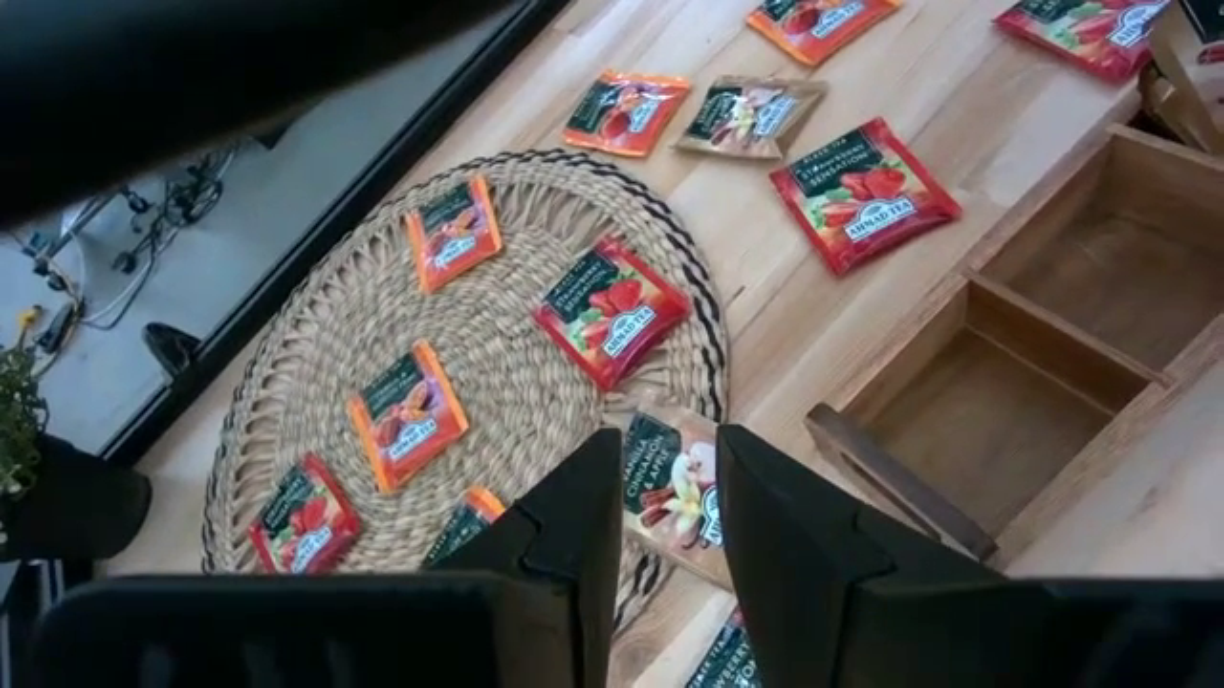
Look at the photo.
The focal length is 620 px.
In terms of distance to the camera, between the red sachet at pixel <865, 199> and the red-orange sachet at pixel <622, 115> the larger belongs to the red-orange sachet.
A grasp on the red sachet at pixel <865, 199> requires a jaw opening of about 0.063 m.
